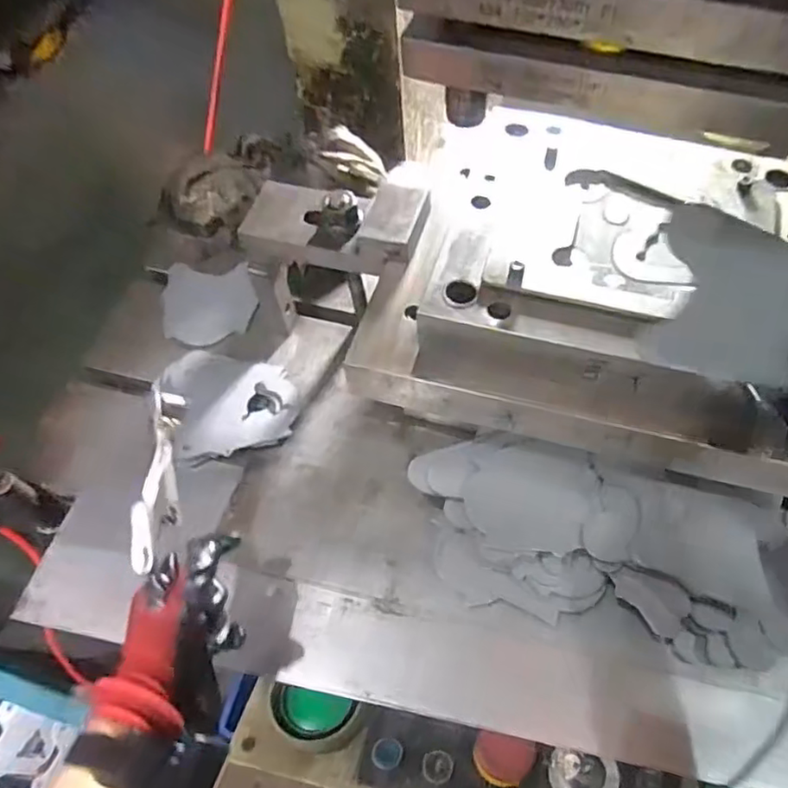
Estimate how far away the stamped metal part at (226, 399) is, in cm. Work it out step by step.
Endpoints: (153, 392), (298, 392)
Real size: about 16.0 cm
Size in the image = 298 - 153 = 145 px
Focal length: about 600 px
Distance from the camera = focal length * real size / size in the image = 600 * 16.0 / 145 = 66.2 cm
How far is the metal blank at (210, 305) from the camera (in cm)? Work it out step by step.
Endpoints: (161, 304), (258, 304)
Real size: about 11.7 cm
Size in the image = 258 - 161 = 97 px
Distance from the camera = focal length * real size / size in the image = 600 * 11.7 / 97 = 72.4 cm
